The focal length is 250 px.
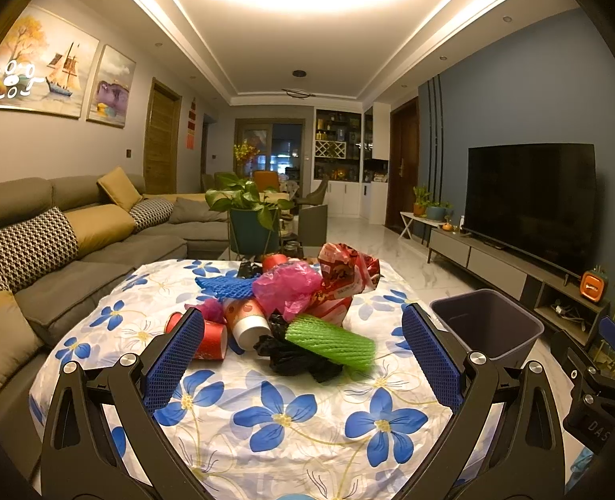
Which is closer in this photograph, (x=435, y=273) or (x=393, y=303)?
(x=393, y=303)

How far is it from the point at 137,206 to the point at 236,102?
372.9 centimetres

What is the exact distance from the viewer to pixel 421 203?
2.689m

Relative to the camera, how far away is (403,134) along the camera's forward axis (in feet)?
12.056

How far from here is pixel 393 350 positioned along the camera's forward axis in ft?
1.035

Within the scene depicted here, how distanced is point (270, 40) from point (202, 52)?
96.5 centimetres

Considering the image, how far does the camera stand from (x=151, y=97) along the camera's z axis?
2.067 metres

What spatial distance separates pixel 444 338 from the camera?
0.079 metres

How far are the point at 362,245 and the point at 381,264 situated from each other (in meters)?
2.350

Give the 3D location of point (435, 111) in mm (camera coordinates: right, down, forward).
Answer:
(1739, -1854, 2545)

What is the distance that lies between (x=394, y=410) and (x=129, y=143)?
9.538ft

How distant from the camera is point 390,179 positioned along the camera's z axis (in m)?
4.281

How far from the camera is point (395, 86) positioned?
3.054 meters

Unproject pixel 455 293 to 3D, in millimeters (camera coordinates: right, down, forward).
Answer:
(1189, 361, 1664)

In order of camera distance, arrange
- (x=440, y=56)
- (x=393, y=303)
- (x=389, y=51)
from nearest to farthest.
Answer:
(x=393, y=303), (x=440, y=56), (x=389, y=51)

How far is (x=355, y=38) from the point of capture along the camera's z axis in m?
2.063

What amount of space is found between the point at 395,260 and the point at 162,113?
3.529 meters

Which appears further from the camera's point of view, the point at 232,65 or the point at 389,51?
the point at 232,65

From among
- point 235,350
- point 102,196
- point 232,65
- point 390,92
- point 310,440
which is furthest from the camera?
point 390,92

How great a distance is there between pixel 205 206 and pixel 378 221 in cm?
341.6

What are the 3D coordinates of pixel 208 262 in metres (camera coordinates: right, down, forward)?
(-0.284, 0.036, 0.653)

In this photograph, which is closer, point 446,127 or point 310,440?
point 310,440

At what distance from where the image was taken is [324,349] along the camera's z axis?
11.44 inches
